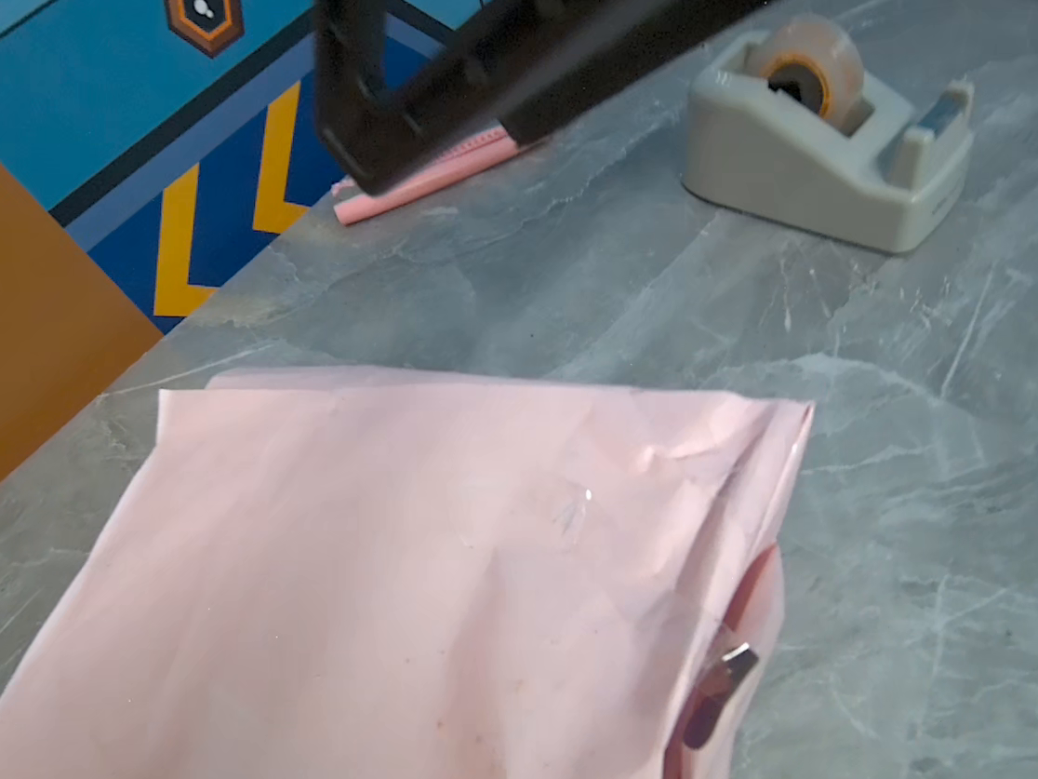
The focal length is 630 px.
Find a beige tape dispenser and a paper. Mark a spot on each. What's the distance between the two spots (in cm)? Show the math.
Beige tape dispenser: at (824, 168), depth ≈ 26.5 cm
Paper: at (415, 611), depth ≈ 15.5 cm
Gap in the image plane ≈ 21.9 cm
Depth gap = 26.5 - 15.5 = 11.0 cm
Straight-line distance = √(gap in the image plane² + depth gap²) = √(21.9² + 11.0²) = 24.5 cm
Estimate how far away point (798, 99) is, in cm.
27.5
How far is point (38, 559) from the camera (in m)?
0.318
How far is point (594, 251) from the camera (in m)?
0.322
